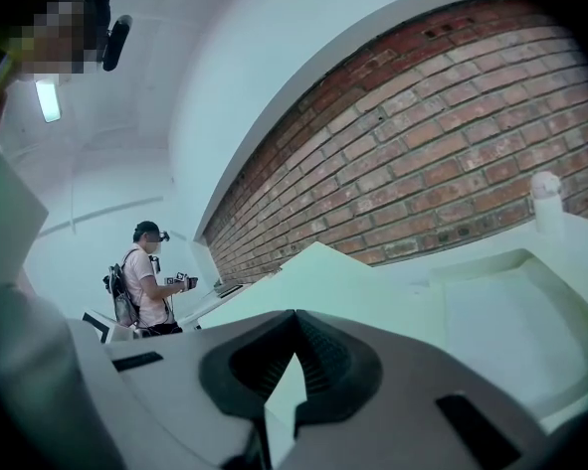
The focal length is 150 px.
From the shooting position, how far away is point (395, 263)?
1.398ft

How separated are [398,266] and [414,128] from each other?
41.1 centimetres

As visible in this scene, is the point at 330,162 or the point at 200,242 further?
the point at 200,242

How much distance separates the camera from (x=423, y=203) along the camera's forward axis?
34.1cm

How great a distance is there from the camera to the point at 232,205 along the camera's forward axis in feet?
3.371

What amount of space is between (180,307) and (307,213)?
172.6 centimetres

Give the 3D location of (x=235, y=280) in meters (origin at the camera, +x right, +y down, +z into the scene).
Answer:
(-0.573, 0.444, 1.378)

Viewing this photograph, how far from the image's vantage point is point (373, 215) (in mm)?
448

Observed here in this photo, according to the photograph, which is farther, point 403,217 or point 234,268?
point 234,268

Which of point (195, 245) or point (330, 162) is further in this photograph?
point (195, 245)

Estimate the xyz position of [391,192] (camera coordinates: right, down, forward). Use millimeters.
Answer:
(292, -130, 395)

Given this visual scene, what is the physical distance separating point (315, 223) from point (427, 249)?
0.408 metres

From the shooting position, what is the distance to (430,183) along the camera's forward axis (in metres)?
0.315

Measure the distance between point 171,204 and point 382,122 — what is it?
227.4 centimetres

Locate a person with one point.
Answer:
(145, 280)

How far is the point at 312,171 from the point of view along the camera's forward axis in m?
0.553

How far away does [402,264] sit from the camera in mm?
396

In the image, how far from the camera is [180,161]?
129.8cm
